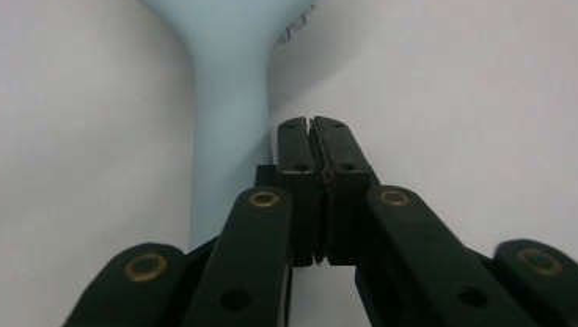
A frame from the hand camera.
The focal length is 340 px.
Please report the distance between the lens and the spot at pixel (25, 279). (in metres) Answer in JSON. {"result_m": 0.113}
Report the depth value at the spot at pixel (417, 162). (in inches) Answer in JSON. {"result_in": 4.9}
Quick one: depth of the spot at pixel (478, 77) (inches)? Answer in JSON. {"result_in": 5.1}
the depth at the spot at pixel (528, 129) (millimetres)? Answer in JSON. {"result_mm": 128}
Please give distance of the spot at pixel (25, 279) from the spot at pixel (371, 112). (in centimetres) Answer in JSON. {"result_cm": 13.2}
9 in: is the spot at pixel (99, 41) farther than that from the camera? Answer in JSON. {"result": false}
